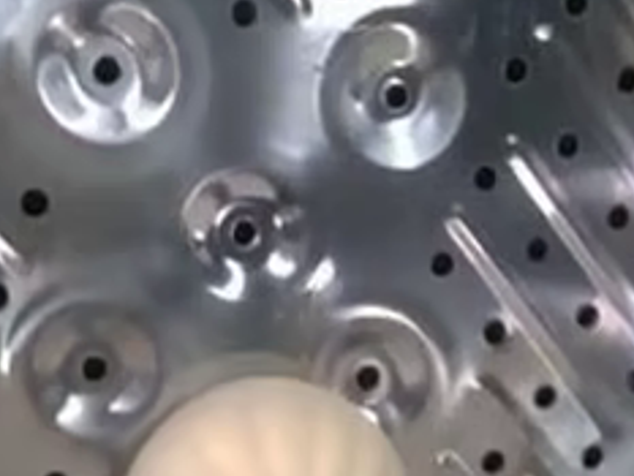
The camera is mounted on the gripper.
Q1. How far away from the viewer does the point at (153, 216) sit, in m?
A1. 0.227 metres.

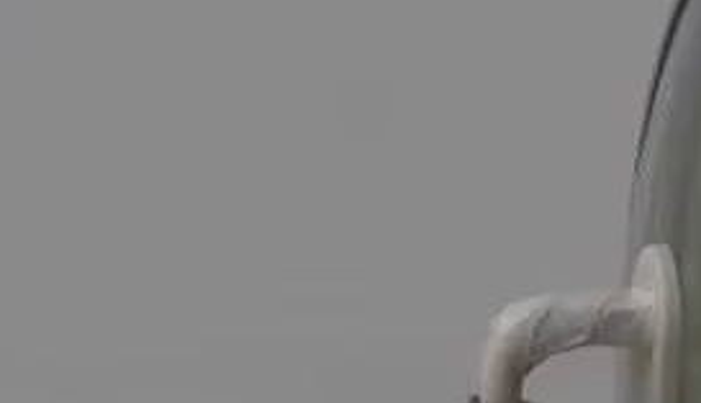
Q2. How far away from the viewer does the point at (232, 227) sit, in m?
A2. 0.548 metres.

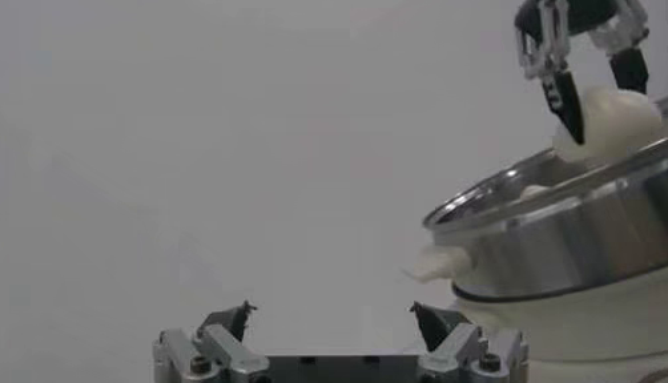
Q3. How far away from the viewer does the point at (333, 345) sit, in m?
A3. 0.673 metres.

